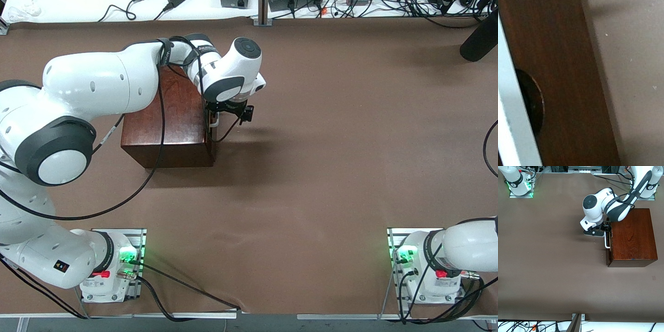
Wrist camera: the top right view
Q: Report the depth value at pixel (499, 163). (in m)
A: Approximately 0.157 m.
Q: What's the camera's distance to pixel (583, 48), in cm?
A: Approximately 24.9 cm.
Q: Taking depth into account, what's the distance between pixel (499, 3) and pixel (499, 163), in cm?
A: Approximately 7.5 cm.
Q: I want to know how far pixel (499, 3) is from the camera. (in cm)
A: Approximately 16.7 cm.
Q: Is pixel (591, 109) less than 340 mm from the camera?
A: Yes.
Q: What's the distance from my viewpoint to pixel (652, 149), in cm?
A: Approximately 27.2 cm.
